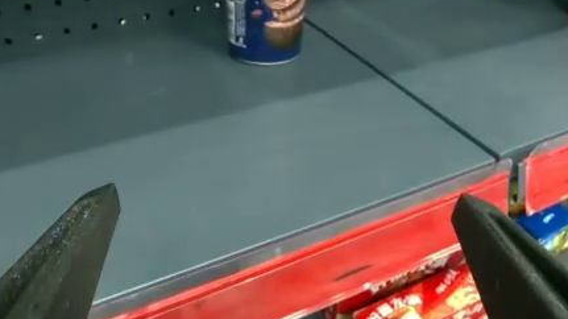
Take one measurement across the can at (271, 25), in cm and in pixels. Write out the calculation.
Physical size ≈ 6.1 cm
Opposite edges: (228, 25), (302, 25)
Size in the image = 302 - 228 = 74 px
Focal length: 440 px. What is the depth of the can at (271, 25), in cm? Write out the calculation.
Depth = focal length × physical size / size in the image = 440 × 6.1 / 74 = 36.3 cm
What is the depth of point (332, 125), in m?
0.304
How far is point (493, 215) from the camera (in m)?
0.109
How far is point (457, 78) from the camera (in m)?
0.356
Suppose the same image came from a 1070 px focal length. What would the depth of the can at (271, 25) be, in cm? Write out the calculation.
Depth = focal length × physical size / size in the image = 1070 × 6.1 / 74 = 88.2 cm
